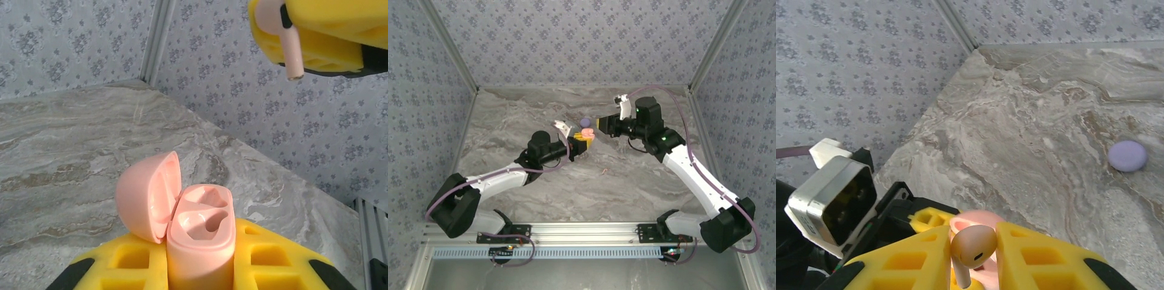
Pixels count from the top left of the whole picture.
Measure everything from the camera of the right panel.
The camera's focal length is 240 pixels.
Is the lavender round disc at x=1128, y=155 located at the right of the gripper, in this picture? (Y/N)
Y

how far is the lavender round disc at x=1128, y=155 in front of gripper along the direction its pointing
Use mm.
about 238mm

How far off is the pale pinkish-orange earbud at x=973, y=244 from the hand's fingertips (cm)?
about 0.9cm

